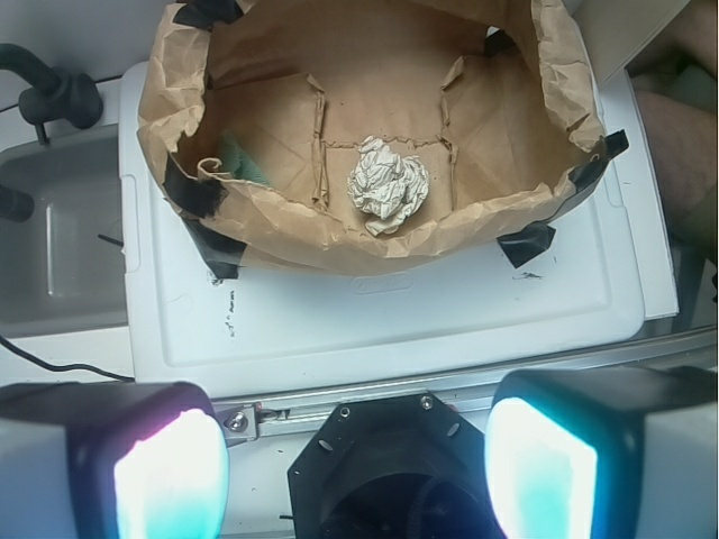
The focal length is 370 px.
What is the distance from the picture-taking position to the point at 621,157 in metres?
0.30

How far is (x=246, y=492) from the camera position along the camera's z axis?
29.7 cm

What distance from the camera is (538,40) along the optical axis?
19.7cm

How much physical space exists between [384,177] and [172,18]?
0.534ft

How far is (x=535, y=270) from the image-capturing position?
294mm

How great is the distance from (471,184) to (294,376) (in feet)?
0.69

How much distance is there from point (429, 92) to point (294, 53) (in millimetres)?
117

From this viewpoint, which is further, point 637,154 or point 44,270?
point 44,270

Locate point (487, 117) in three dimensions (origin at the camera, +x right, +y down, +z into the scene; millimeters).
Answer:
(120, -130, 300)

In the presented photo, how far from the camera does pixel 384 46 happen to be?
0.999 ft

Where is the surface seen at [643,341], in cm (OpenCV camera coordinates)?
(25.0, 5.5, 28.9)

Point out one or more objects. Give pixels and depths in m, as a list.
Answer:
- white paper (390, 185): 0.267 m
- brown paper bag (170, 100): 0.199 m
- grey sink (55, 237): 0.392 m
- metal rail (471, 387): 0.288 m

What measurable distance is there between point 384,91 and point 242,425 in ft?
0.97

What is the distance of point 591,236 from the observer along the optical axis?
29.6cm

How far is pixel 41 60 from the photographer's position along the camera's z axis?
29.7cm

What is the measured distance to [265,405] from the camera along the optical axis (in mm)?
292

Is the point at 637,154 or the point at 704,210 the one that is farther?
the point at 704,210
